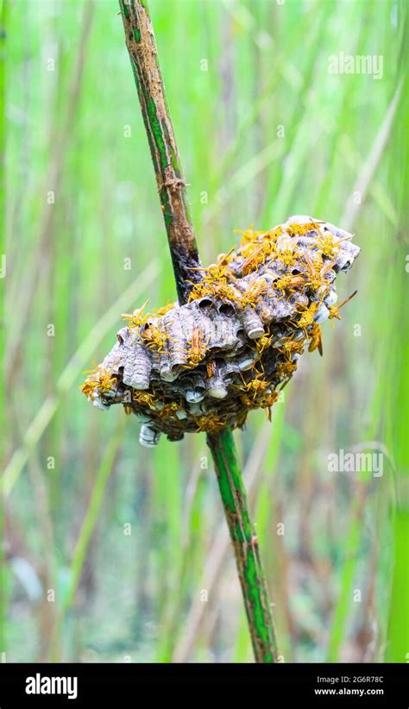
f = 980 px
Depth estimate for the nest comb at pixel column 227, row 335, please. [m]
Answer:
0.296 m
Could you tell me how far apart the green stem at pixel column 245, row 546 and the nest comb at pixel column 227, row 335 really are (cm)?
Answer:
7.5 cm
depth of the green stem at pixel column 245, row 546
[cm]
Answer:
32.4 cm
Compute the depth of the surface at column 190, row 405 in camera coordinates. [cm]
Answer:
30.4 cm
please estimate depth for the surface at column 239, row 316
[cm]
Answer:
29.9 cm
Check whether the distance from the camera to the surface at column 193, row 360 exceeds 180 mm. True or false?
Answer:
True
